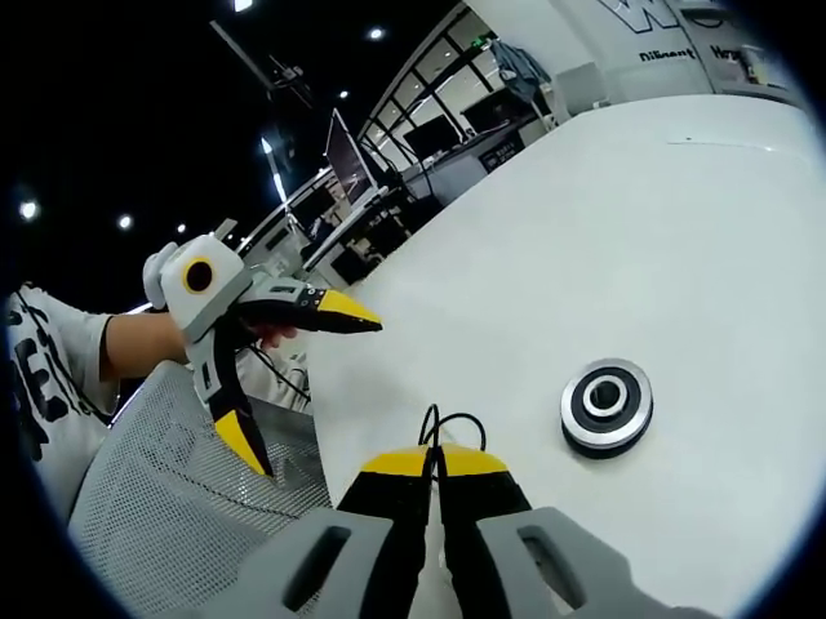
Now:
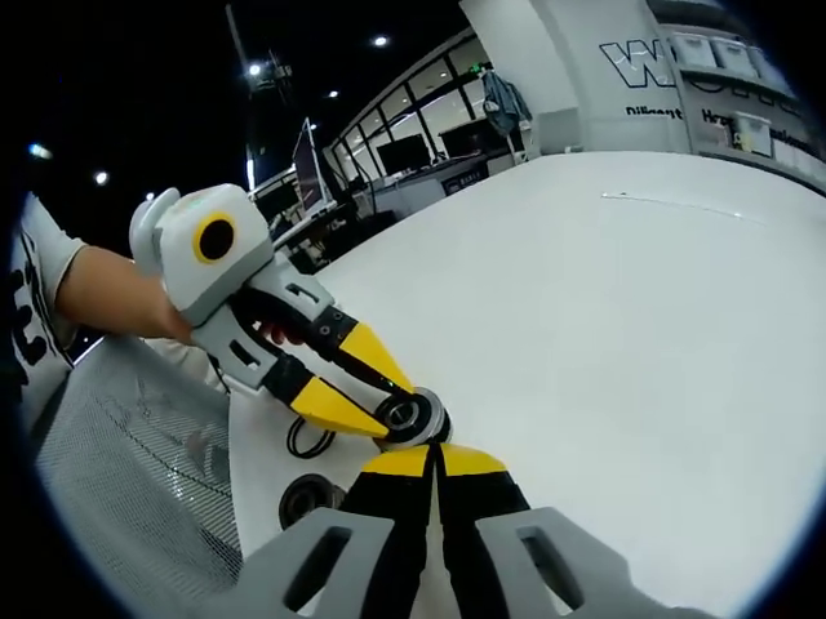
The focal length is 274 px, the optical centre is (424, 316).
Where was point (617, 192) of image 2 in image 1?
[679, 139]
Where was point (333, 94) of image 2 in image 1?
[343, 94]
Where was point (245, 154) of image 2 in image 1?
[269, 168]
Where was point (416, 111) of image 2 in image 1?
[431, 94]
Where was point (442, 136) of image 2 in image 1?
[464, 113]
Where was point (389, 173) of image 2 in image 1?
[420, 159]
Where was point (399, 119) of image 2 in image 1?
[416, 105]
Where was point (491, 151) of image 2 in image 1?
[519, 119]
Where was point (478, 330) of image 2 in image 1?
[627, 295]
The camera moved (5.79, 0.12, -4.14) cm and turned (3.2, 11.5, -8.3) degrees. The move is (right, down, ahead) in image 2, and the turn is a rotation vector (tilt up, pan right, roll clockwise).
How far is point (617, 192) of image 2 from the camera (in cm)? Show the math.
Match in image 1: (679, 139)
Lens distortion: too large to triangulate
Estimated depth ~ 33.1 cm
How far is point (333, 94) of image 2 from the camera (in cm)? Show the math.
Match in image 1: (343, 94)
Lens distortion: too large to triangulate
Estimated depth ~ 293.7 cm
